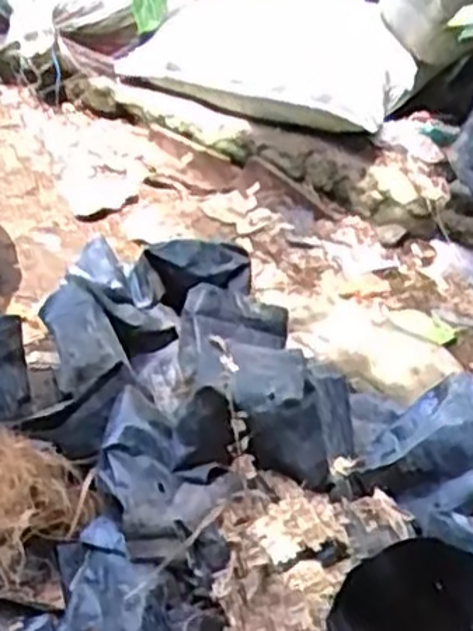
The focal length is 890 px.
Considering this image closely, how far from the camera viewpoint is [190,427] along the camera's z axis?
0.718 meters

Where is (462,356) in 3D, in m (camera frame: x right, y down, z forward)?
(0.301, 0.055, 1.205)

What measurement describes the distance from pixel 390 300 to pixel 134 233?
0.403 meters

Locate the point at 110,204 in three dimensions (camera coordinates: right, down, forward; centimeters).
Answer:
(-19.9, -17.3, 140.2)

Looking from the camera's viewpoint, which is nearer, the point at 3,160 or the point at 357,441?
the point at 357,441

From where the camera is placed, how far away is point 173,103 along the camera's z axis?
1534mm

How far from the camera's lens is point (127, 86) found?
1563 millimetres

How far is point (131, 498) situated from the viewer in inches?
29.13

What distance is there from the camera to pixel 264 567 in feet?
2.263

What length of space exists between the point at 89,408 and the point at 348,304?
20.23 inches

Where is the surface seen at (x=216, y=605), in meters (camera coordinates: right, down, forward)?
(-0.015, 0.224, 0.676)

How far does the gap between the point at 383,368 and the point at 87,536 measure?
463 millimetres

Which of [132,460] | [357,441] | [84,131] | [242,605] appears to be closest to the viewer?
[242,605]

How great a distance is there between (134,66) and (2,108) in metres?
0.298

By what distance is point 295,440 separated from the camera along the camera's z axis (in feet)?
2.506

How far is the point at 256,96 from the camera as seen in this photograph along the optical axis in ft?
4.633

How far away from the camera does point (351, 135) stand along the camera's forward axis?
1397 millimetres

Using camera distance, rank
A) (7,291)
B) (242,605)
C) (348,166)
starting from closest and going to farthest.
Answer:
(242,605), (7,291), (348,166)

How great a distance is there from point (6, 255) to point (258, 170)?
0.427m

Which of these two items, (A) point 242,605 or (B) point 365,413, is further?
(B) point 365,413

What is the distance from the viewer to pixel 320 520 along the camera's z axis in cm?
77.5

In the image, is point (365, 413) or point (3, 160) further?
point (3, 160)

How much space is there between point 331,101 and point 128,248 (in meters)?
0.393
